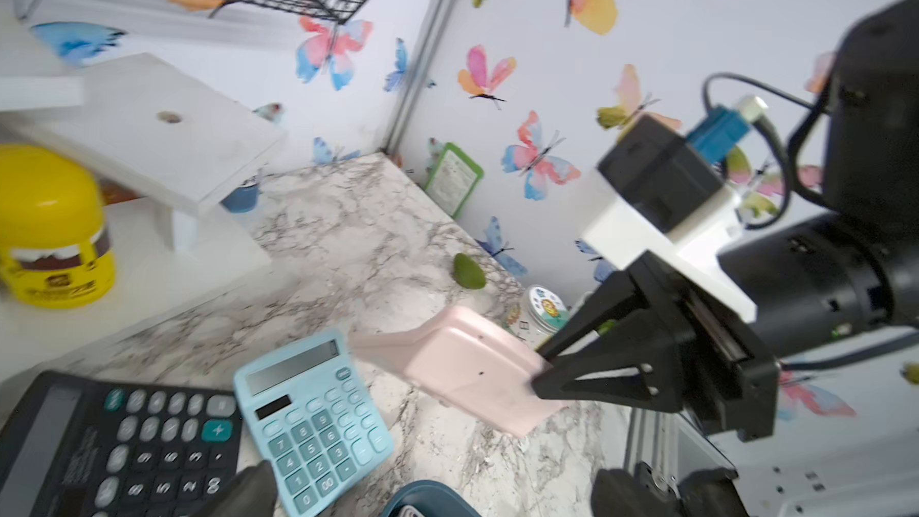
Question: How far in the gripper's pointing direction does the light-blue plastic calculator seen at (313,420) lie beyond the fingertips, in centimeters? Just the number.
Answer: 18.7

Question: Estimate how far from the lens the black calculator seen at (108,458) is. Answer in centimeters. Just the number.
Answer: 25.8

Question: For the black calculator seen at (108,458), what's the left/right correction for the gripper, in centimeters? Just the number. Positive means left.
Answer: +24.4

